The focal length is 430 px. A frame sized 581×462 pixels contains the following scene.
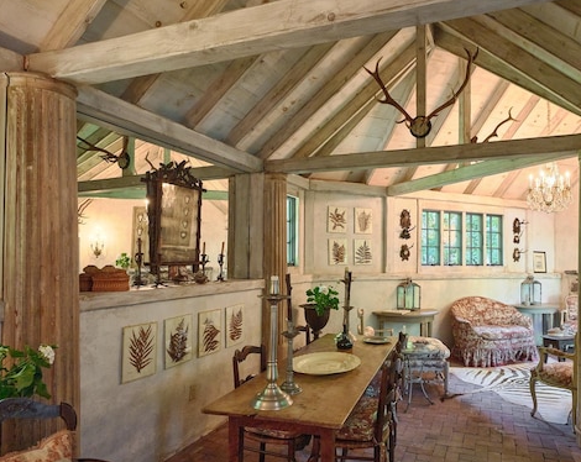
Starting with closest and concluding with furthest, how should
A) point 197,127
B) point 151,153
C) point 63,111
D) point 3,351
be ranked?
point 3,351
point 63,111
point 197,127
point 151,153

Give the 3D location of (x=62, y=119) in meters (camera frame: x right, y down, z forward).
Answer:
(-1.36, -0.67, 2.66)

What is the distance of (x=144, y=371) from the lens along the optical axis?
344 cm

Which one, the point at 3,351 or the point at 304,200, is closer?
the point at 3,351

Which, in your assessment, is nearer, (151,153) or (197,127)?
(197,127)

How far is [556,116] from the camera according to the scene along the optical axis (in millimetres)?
6934

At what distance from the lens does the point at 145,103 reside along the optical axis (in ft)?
11.9

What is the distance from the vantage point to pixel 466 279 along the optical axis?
7.99 meters

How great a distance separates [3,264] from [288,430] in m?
1.87

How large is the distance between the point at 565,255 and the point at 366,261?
4484 millimetres

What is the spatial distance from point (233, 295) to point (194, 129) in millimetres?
1796

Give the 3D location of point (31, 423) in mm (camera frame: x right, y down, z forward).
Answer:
(-1457, 1086, 2445)

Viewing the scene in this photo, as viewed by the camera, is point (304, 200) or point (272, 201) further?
point (304, 200)

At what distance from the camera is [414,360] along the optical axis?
16.7 ft

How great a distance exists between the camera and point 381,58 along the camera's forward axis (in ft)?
16.5

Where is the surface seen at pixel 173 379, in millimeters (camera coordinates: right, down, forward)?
(-1028, 1319, 3801)

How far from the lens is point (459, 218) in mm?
8239

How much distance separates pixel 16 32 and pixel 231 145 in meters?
2.43

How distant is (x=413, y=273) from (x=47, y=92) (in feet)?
21.4

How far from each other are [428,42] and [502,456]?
173 inches

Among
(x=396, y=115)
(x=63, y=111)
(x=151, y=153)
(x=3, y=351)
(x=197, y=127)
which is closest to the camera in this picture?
(x=3, y=351)

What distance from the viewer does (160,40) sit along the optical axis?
240 cm

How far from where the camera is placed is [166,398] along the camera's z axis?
3.70 m
